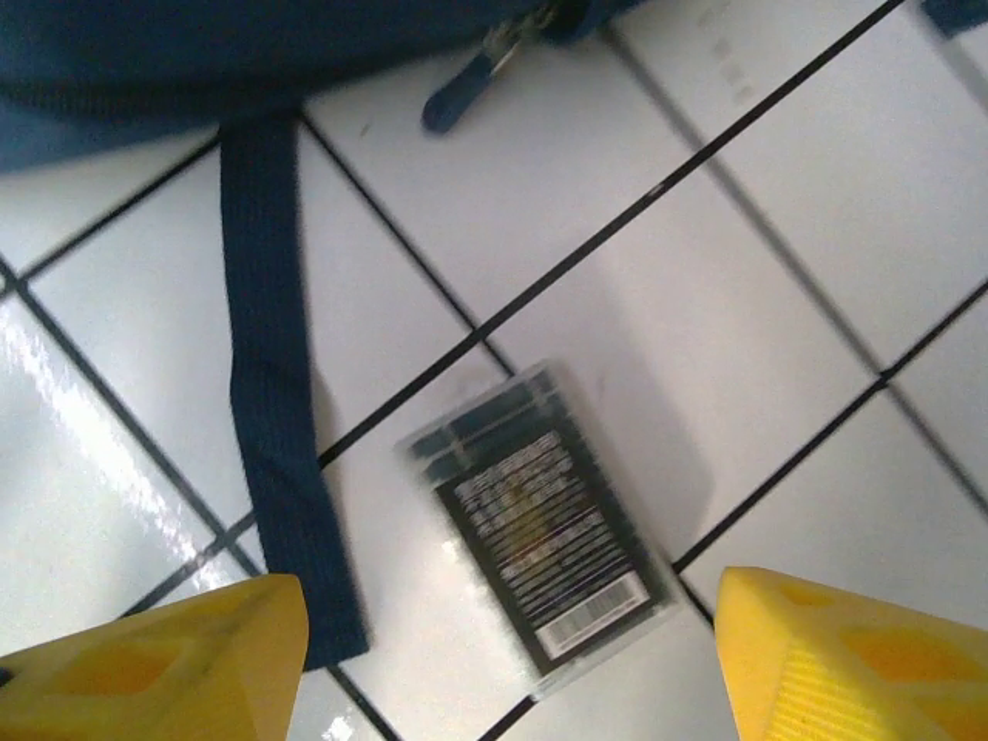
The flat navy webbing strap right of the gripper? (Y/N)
N
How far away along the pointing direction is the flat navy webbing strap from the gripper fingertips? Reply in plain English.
The flat navy webbing strap is 9.7cm ahead.
